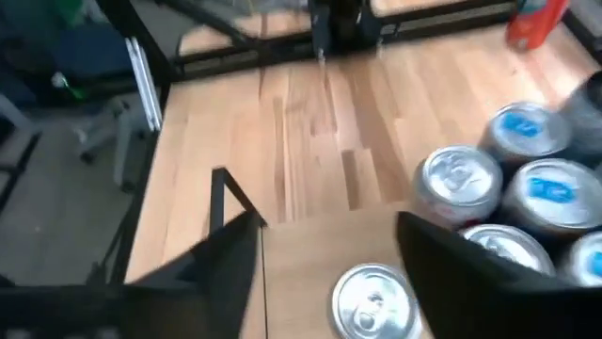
How much approach distance remains between the fingertips and the silver canned beverage seen at (x=458, y=173)?
=> 12.2 centimetres
How far does the arm still need to advance before the fingertips are even with the silver can seen at (x=502, y=239)?
=> 7.7 centimetres
Give the lateral move that would center the gripper on the silver canned beverage seen at (x=458, y=173).
=> 10.6 centimetres right
Operator question: how far should I jog the arm left/right and up/down to center on the silver can seen at (x=502, y=239)?
=> 12.0 centimetres right and 5.9 centimetres down
